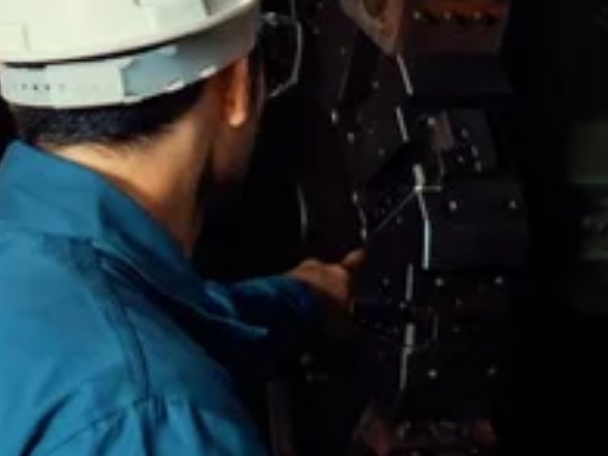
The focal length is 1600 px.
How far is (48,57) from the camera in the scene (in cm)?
121

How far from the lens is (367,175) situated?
6.19 ft

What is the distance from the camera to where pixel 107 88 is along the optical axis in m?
1.21

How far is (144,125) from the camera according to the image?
123cm

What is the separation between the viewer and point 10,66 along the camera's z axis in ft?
4.13

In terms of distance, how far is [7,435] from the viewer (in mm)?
1075

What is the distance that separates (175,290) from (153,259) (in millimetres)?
29

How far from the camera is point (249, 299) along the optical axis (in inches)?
66.3

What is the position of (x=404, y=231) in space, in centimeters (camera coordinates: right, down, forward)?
(11, 0, 181)

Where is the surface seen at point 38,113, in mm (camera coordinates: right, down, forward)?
(-201, -87, 1250)

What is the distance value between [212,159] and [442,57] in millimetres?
612

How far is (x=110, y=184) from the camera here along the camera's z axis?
3.98 ft

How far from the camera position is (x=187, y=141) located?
1.25 metres

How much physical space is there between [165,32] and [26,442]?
323 millimetres

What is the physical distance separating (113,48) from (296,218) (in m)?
1.07

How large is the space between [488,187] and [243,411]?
733mm

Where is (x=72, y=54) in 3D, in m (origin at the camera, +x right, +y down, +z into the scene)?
(-0.17, -0.13, 1.20)

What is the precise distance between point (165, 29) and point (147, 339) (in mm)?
244
